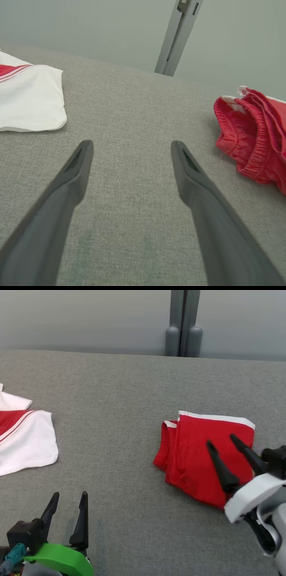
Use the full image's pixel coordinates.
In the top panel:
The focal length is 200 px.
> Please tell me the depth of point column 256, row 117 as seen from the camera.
Looks like 22.4 centimetres.
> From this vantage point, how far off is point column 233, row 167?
Maybe 24.2 centimetres.
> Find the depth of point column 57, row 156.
Point column 57, row 156 sits about 18.5 centimetres away.
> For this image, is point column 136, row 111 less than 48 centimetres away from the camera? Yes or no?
Yes.
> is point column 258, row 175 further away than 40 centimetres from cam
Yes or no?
No.
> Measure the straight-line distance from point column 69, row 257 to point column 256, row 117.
~22.7 centimetres
